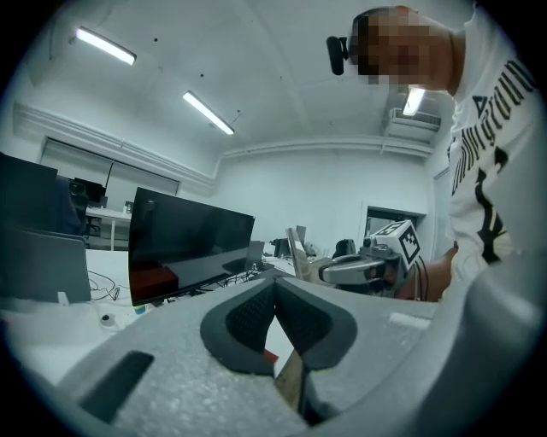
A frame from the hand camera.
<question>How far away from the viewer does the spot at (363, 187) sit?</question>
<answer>210.2 cm</answer>
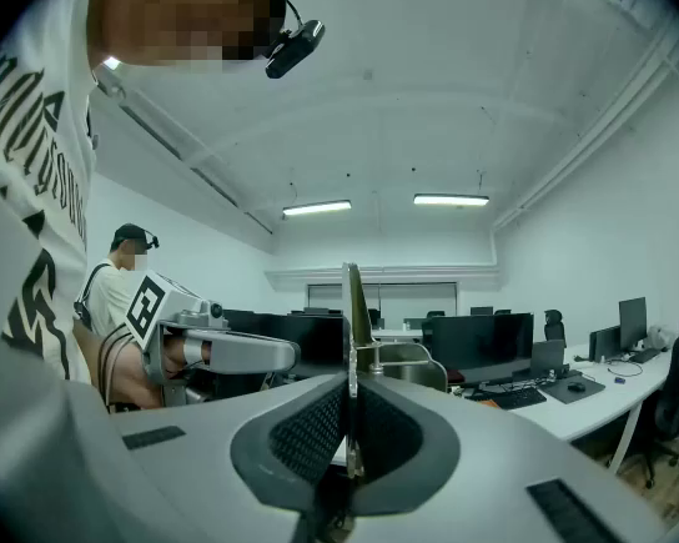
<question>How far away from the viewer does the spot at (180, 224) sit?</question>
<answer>246.3 cm</answer>
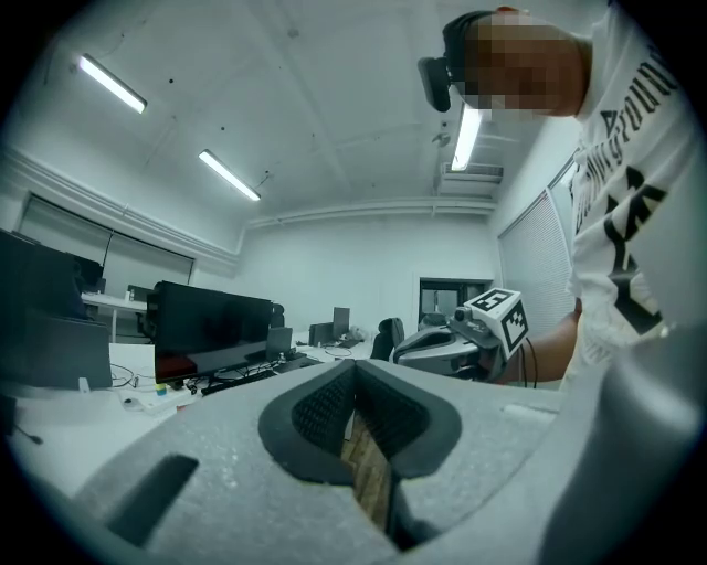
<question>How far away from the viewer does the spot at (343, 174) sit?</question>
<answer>255.1 cm</answer>
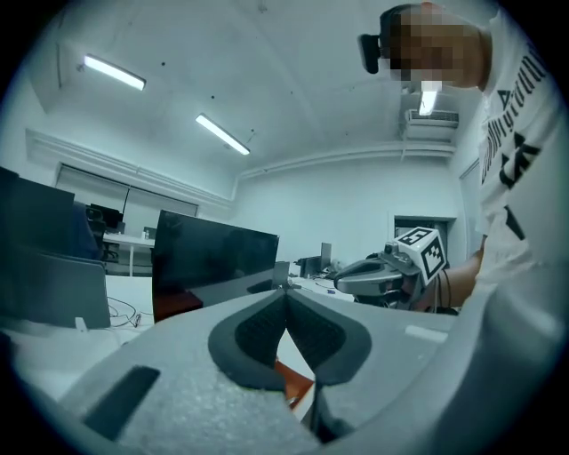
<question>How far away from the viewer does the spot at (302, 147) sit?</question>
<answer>298.1 cm</answer>
